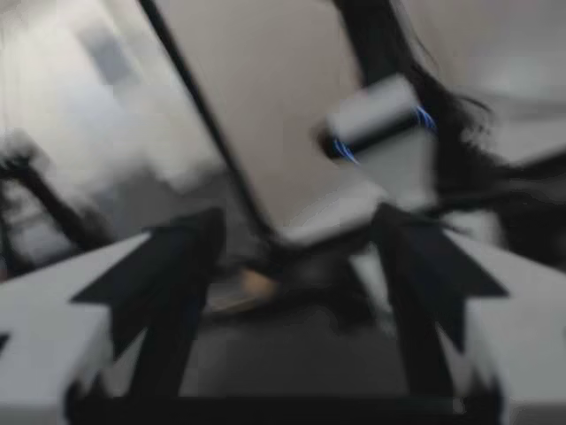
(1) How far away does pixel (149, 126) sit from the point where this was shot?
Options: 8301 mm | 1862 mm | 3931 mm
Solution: 1862 mm
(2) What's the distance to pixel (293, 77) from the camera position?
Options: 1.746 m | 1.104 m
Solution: 1.104 m
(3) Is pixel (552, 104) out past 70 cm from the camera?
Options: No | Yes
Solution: Yes
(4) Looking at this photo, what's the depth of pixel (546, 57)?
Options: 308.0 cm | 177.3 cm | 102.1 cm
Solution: 102.1 cm
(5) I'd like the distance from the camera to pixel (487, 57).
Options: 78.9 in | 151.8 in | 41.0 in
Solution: 41.0 in
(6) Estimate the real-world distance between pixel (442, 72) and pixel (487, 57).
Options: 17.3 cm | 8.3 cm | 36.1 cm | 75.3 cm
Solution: 8.3 cm
